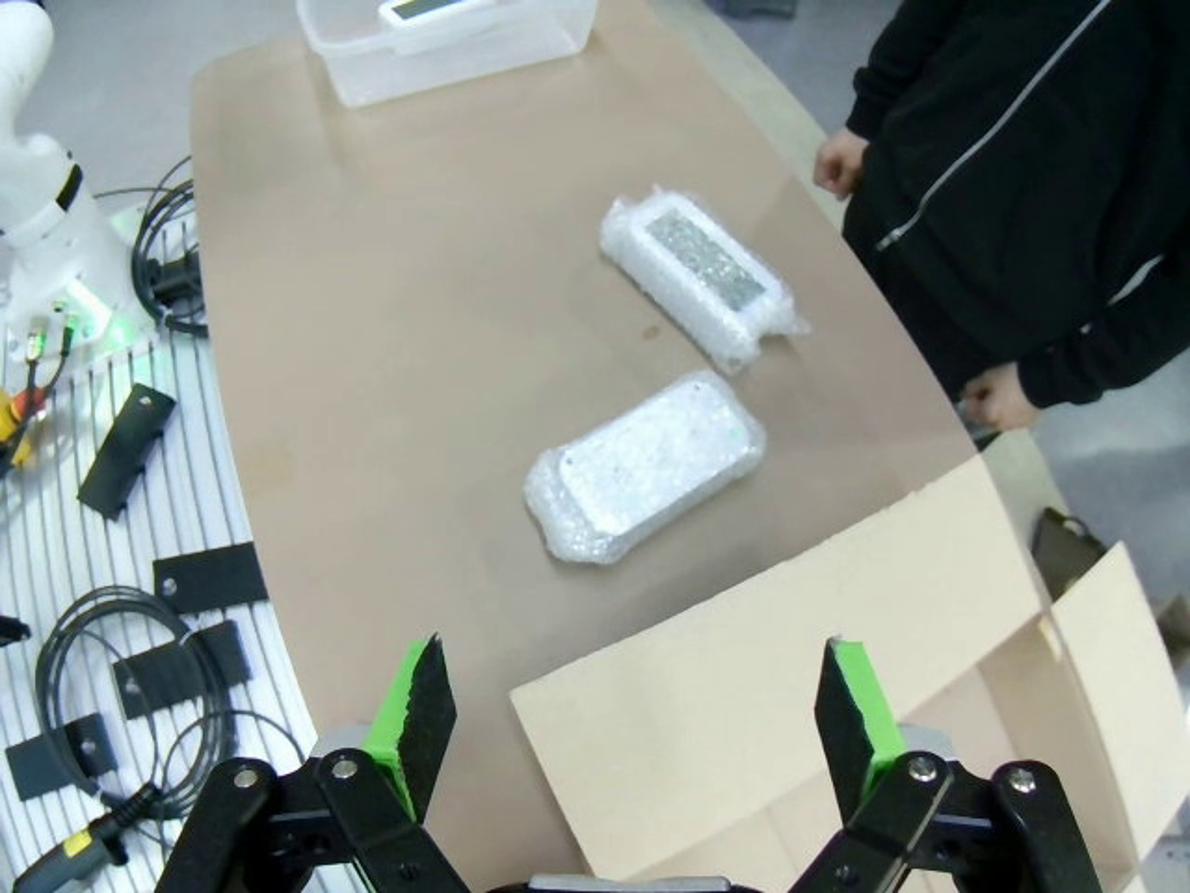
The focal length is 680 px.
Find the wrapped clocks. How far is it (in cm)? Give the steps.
Position in the image: (647, 467)
Opposite edges: (539, 528), (751, 416)
Span in pixels = sqrt((751 - 539)**2 + (528 - 416)**2) = 240 px
Real span ~ 17.3 cm
Distance from the camera = focal length * real span / span in pixels = 680 * 17.3 / 240 = 49.0 cm
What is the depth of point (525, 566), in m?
0.478
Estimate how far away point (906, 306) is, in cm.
71.5
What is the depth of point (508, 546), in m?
0.482
